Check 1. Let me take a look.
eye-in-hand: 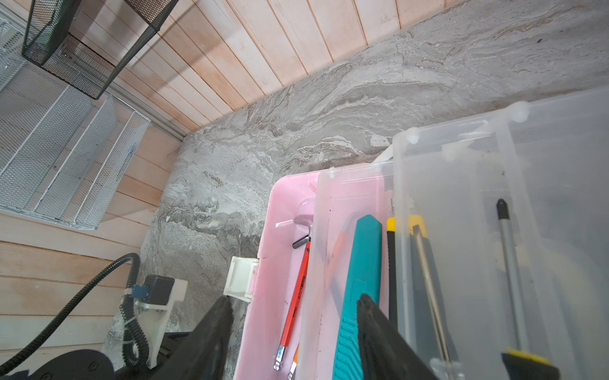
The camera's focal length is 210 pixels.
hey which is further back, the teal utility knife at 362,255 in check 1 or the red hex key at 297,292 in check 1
the red hex key
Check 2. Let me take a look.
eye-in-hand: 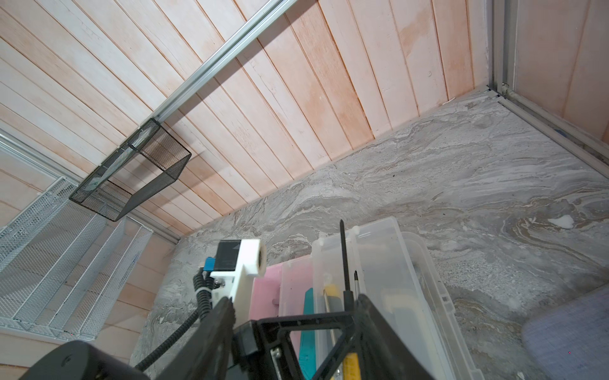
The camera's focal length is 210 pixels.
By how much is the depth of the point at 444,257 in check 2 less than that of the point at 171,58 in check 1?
23.6 cm
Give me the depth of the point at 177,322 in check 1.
41.9 cm
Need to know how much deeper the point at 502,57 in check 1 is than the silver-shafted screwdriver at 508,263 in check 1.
15.7 cm
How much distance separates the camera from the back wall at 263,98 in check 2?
56.4 cm
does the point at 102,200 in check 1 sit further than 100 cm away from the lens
no
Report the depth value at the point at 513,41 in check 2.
42.3 cm
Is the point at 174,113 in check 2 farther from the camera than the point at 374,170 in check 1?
yes
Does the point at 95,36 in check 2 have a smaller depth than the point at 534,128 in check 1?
no
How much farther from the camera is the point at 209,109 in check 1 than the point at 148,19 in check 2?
23.7 cm
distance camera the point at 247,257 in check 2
20.6 cm
